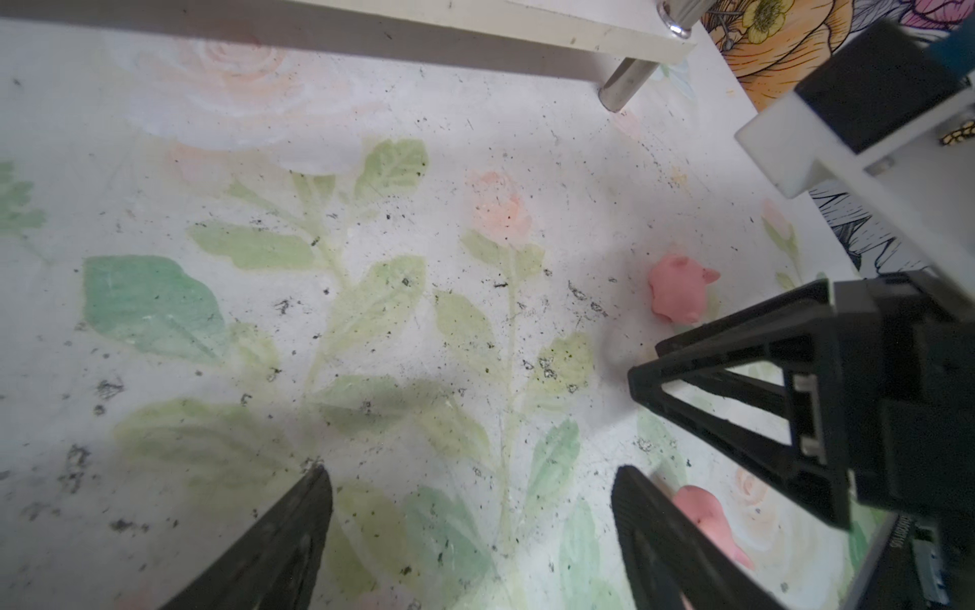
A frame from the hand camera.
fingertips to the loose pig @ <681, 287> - 7.7 in.
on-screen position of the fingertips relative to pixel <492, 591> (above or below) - Above.
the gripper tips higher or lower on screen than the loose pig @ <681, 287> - Lower.
